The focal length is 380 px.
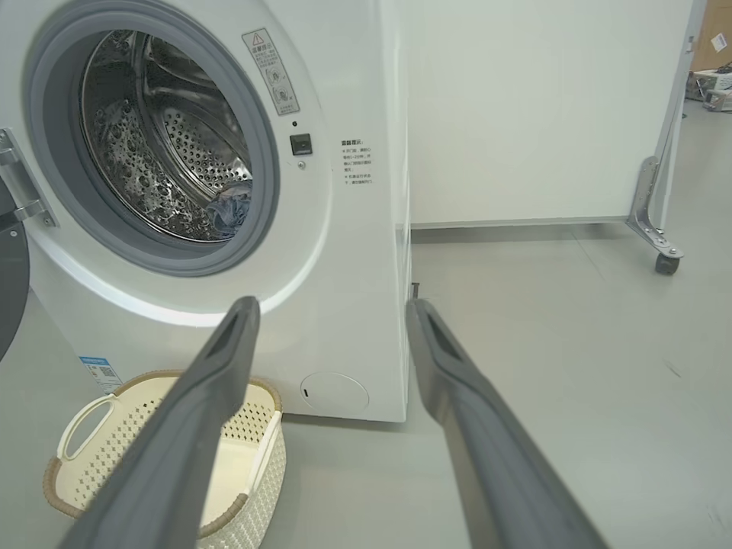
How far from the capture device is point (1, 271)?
1.423 feet

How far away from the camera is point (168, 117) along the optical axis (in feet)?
2.45

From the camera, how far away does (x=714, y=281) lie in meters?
0.94

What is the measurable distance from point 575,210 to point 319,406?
2.957ft

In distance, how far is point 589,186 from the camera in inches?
42.12

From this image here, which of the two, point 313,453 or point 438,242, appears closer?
point 313,453

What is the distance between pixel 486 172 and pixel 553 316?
415 millimetres

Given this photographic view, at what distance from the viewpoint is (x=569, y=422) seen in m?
0.66

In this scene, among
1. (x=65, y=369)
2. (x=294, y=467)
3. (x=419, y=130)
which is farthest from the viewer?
(x=419, y=130)

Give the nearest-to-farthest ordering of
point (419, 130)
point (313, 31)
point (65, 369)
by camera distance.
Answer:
point (313, 31)
point (65, 369)
point (419, 130)

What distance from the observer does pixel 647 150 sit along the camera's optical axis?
1.01 metres

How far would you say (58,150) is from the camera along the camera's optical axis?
443 mm

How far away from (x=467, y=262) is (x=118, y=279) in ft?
2.90

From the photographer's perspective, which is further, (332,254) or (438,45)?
(438,45)

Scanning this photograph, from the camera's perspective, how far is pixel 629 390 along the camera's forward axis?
70.4cm

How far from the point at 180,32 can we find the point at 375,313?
389 mm

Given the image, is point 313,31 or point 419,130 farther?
point 419,130

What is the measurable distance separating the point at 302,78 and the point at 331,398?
470 millimetres

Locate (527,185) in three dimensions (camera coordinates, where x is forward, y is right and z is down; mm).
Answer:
(1075, 432, -241)

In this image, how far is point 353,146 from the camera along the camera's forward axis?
1.275ft

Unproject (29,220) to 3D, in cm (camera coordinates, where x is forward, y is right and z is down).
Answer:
(47.3, -48.4, -7.8)

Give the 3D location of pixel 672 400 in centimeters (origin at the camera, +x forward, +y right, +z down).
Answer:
(67.9, 51.0, 21.1)

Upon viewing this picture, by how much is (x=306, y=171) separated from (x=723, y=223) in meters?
1.33
